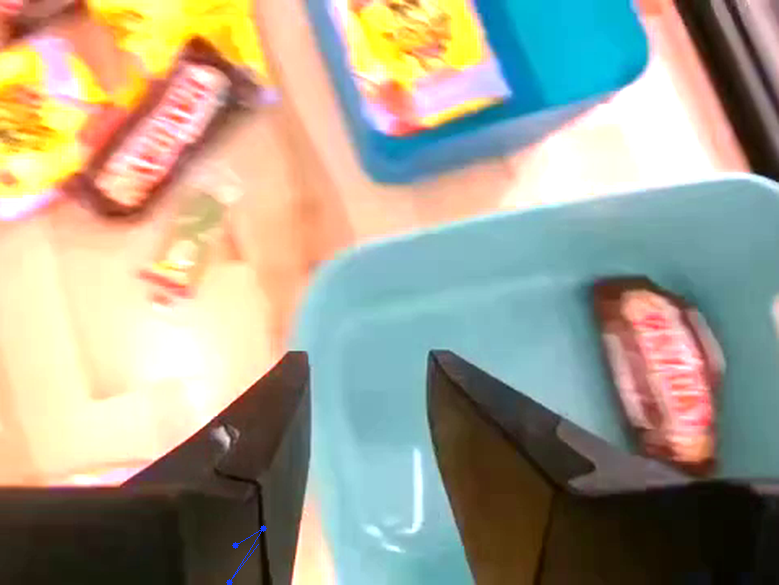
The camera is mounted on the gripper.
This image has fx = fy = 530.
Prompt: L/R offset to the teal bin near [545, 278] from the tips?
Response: That's 9.4 cm to the right.

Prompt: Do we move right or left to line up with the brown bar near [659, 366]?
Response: Looks like right.

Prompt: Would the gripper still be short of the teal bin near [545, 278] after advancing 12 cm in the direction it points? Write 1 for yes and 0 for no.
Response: 1

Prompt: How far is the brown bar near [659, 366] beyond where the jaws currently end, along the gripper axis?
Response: About 11.2 cm.

